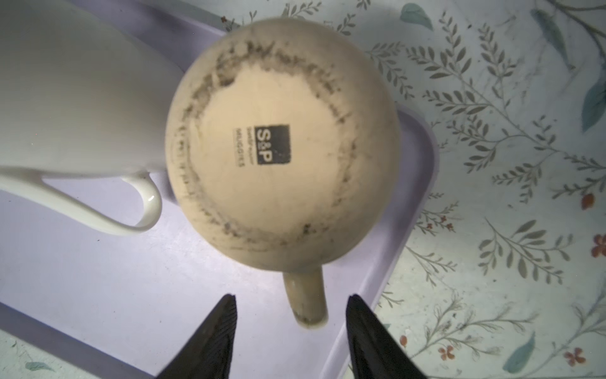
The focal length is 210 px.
A gripper sweeps horizontally across the image from the left edge to the right edge. Which does it pass first, the glossy white ceramic mug located at 87,86 or the beige mug located at 282,129?
Answer:
the glossy white ceramic mug
To swap the places of the glossy white ceramic mug located at 87,86 and the beige mug located at 282,129, which way in the image must the beige mug located at 282,129 move, left or right?
Answer:
left
